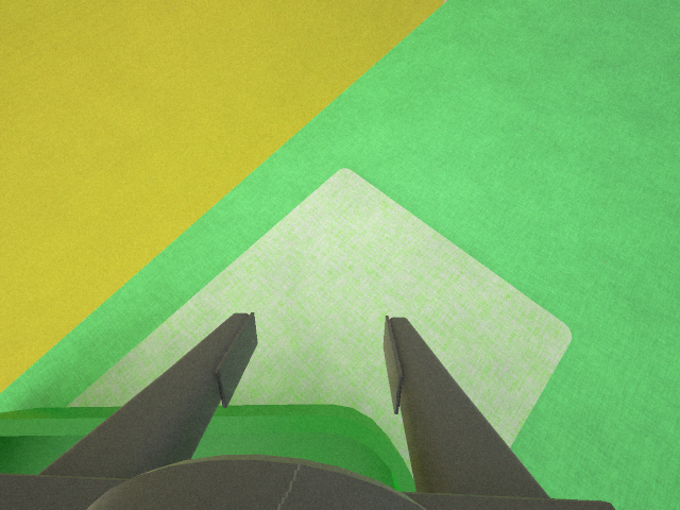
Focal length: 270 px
- how far apart the surface at x=584, y=393 and the surface at x=111, y=192
- It's about 68.3 cm.
- Does the surface at x=336, y=6 lie beyond 32 cm of the camera?
- Yes
- Looking at this photo, would you say the surface at x=111, y=192 is nearer to the camera than the surface at x=390, y=186?
- No
- The surface at x=259, y=378: more than 10 cm from the lens or not?
- Yes
- Camera distance of the surface at x=584, y=393?
- It's 18.5 cm away.
- Give the 3D distance separating the surface at x=395, y=295 and the surface at x=336, y=6.
- I'd say 76.3 cm.
